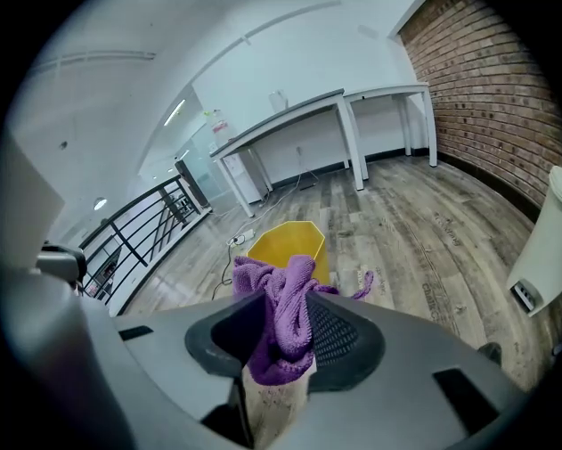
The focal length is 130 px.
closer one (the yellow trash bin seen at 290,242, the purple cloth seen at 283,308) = purple cloth
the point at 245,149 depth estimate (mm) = 1588
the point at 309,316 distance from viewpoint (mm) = 99
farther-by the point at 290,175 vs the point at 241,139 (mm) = 857
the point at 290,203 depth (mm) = 1321
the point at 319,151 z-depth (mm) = 1530
